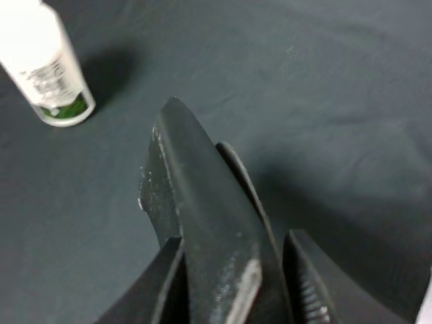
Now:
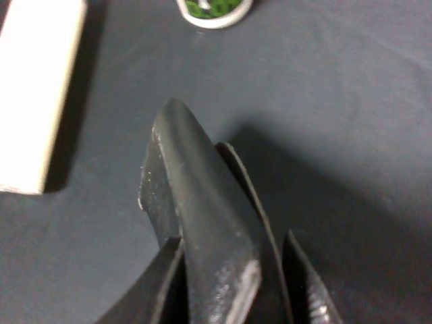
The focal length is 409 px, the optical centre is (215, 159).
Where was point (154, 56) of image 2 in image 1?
[16, 147]
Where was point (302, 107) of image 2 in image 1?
[133, 181]
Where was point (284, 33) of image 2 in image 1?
[119, 127]
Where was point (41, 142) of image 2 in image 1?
out of view
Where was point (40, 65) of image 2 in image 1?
out of view
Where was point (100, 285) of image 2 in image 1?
out of view
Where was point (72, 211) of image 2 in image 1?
out of view
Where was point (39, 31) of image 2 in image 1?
out of view
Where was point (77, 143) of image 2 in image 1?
out of view
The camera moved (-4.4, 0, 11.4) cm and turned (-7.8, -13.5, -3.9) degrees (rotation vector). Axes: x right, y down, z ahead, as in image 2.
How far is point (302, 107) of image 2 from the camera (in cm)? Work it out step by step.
Same point in image 1: (133, 181)
Lens distortion: small
With the camera's turn undone = (133, 181) rotated by (7.8, 13.5, 3.9) degrees = (231, 123)
Shift in x = 231 − 302 = -71 px
Pixels from centre = 231 − 215 = 16 px
Depth = (focal length × move right − pixels from centre × move ahead) ÷ shift = (409 × (-4.4) − 16 × 11.4) ÷ (-71) = (-1799.6 − 182.4) ÷ (-71) = -1982 ÷ (-71) = 27.9 cm
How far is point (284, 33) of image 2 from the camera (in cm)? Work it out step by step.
Same point in image 1: (119, 127)
Lens distortion: small
With the camera's turn undone = (119, 127) rotated by (7.8, 13.5, 3.9) degrees = (220, 68)
Shift in x = 220 − 284 = -64 px
Pixels from centre = 220 − 215 = 5 px
Depth = (focal length × move right − pixels from centre × move ahead) ÷ shift = (409 × (-4.4) − 5 × 11.4) ÷ (-64) = (-1799.6 − 57) ÷ (-64) = -1856.6 ÷ (-64) = 29.0 cm
